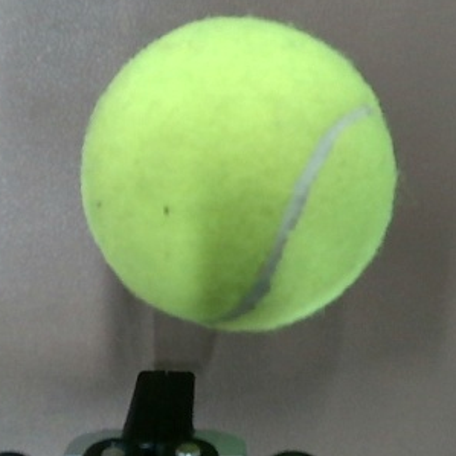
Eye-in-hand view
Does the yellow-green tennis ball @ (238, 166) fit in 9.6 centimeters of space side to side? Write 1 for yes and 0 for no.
1
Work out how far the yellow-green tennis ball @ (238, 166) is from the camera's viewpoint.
10 centimeters.
